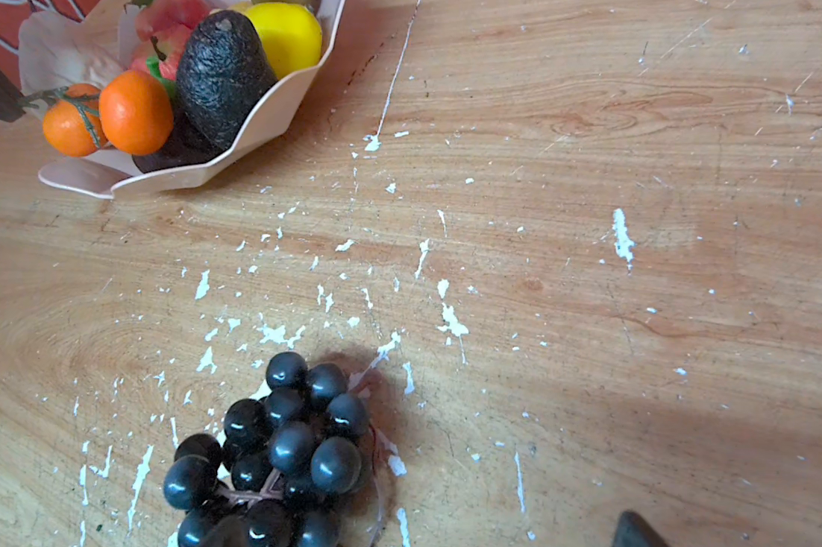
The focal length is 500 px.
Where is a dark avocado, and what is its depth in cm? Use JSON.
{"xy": [227, 76], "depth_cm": 28.5}
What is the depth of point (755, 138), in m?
0.25
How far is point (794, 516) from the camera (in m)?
0.17
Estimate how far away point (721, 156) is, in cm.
24.7
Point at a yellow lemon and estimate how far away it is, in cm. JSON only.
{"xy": [292, 36], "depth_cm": 34.0}
